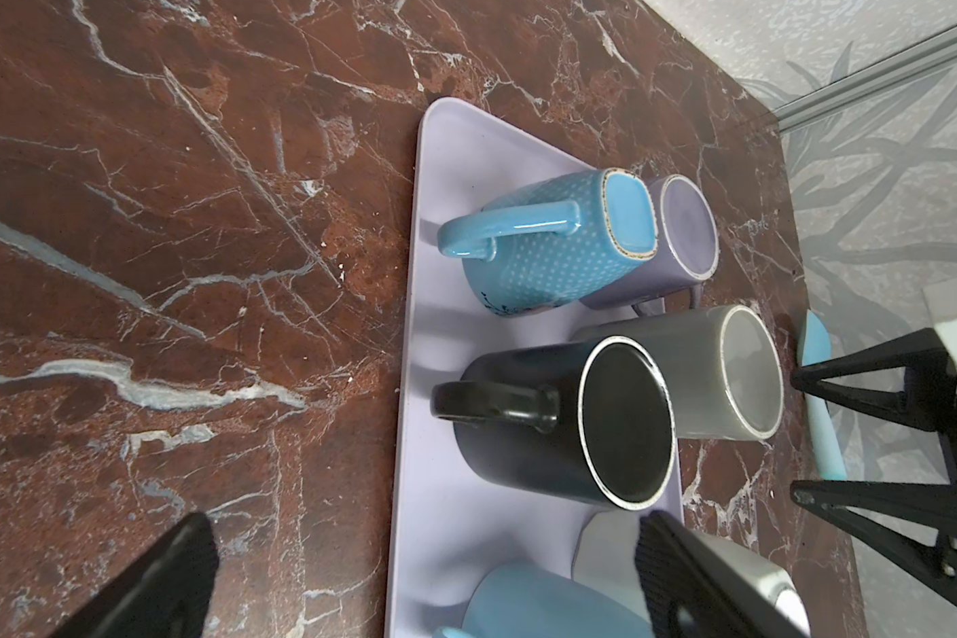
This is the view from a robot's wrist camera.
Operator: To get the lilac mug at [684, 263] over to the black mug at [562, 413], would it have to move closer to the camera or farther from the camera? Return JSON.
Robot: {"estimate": "closer"}
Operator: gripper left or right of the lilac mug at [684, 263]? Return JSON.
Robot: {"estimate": "left"}
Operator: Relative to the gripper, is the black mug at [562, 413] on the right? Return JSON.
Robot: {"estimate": true}
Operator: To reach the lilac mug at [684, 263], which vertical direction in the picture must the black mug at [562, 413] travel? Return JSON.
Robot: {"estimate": "up"}
